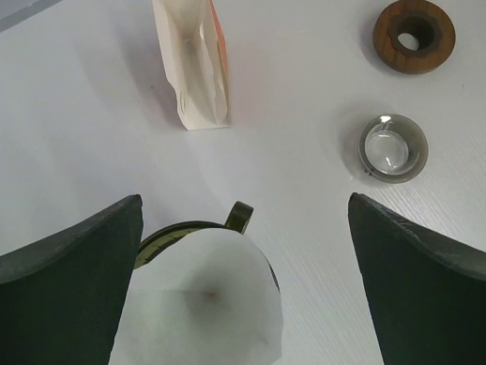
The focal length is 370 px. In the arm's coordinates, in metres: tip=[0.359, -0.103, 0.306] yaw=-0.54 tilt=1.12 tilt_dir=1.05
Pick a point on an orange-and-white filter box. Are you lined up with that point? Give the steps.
Orange-and-white filter box: pixel (188, 28)
Spot straight below the gripper: (258, 232)
Error right in the picture ≈ -0.084 m
Error up in the picture ≈ 0.241 m
Picture right, in the arm's axes = (cos(yaw), sin(yaw)) = (cos(-0.54), sin(-0.54)) = (0.858, -0.514)
Picture up, in the arm's axes = (-sin(yaw), cos(yaw)) = (0.514, 0.858)
Move = error right × picture right + error up × picture up = -0.084 × (0.858, -0.514) + 0.241 × (0.514, 0.858) = (0.052, 0.250) m
Goal = tip + move = (0.359, -0.103) + (0.052, 0.250) = (0.411, 0.147) m
Distance to move = √(0.052² + 0.250²) = 0.255 m
Lined up (within 0.02 m)? 0.255 ≥ 0.02, so no
